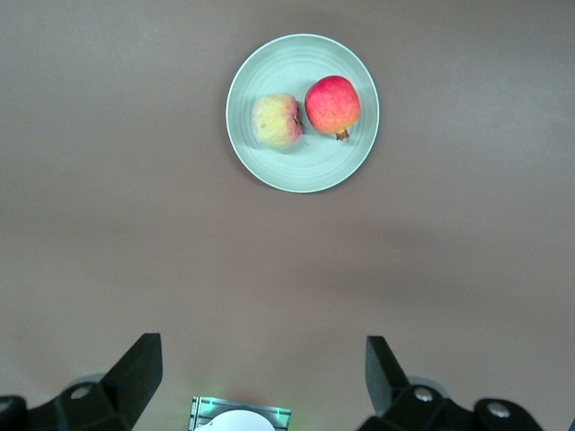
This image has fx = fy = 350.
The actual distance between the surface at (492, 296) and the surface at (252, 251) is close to 44.1 centimetres.
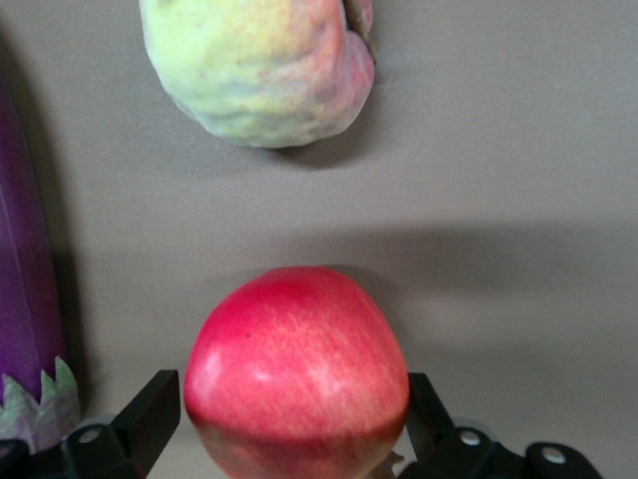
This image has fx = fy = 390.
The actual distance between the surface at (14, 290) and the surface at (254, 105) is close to 13.4 centimetres.
